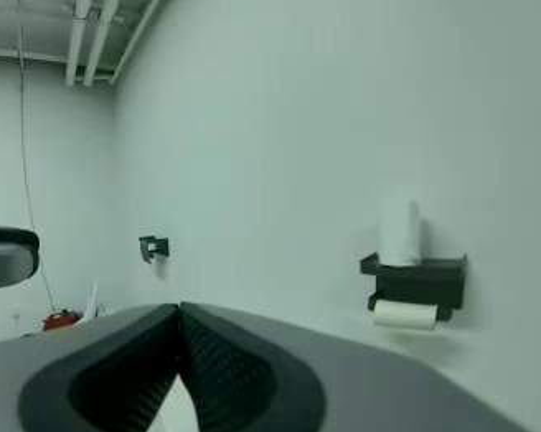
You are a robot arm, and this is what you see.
Say whether the point at (305,319) is located less than 10 inches from the camera that shot this. Return a boolean. False
Say whether the point at (169,40) is located less than 20 inches from the camera that shot this. Return a boolean. False
Say whether the point at (71,200) is located less than 42 inches from the camera that shot this. Return a boolean. False
Say whether the point at (89,213) is located less than 100 inches from the camera that shot this. Return a boolean. True
Say whether the point at (395,173) is located less than 36 inches from the camera that shot this. Return a boolean. True
Say whether the point at (352,157) is located less than 10 inches from the camera that shot this. Return a boolean. False
Report the depth value at the point at (395,43). 17.3 inches.
Between the point at (395,173) and the point at (71,200), what's the distance? 83.9 inches.
